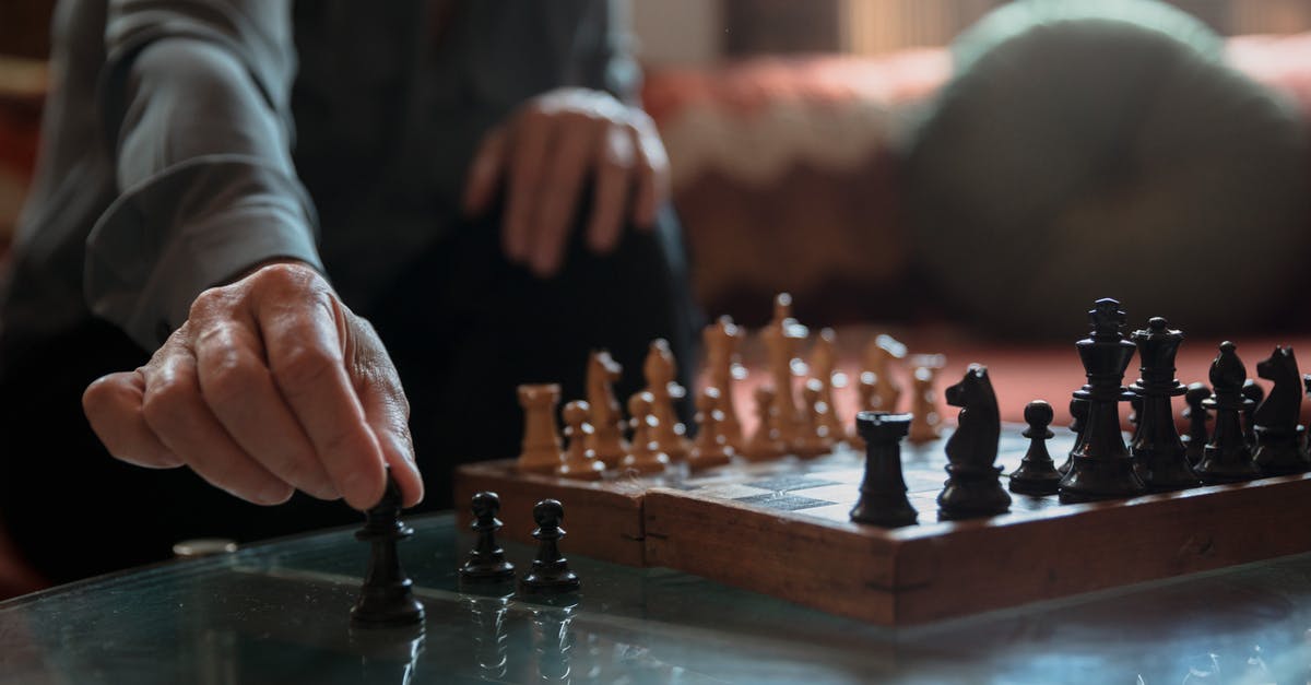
Find the depth of the shirt cuff @ (191, 240). Report lengths in centimeters. Tell me briefly. -> Roughly 92.0 centimetres from the viewpoint.
